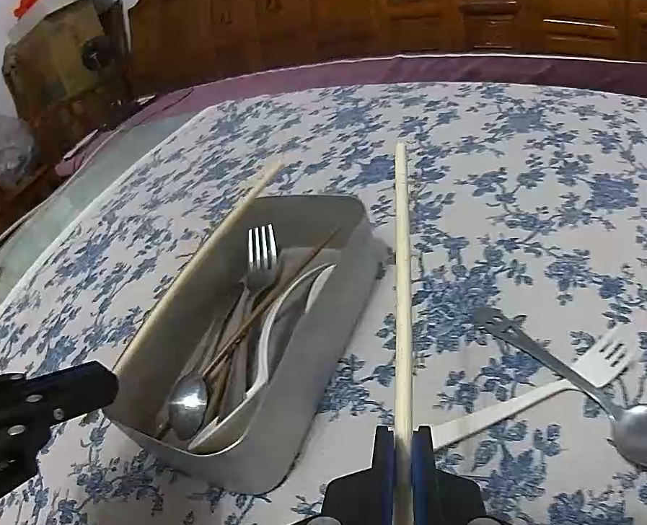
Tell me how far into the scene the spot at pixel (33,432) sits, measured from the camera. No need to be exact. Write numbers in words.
thirteen centimetres
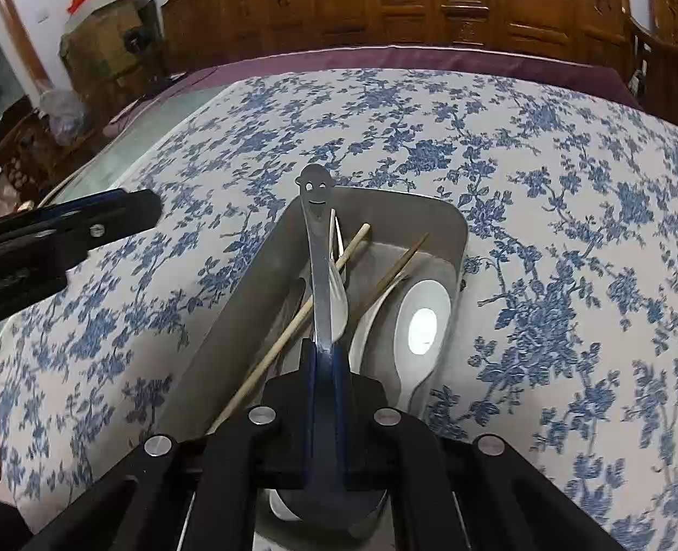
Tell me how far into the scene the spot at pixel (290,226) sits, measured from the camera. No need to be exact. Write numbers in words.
twenty-three centimetres
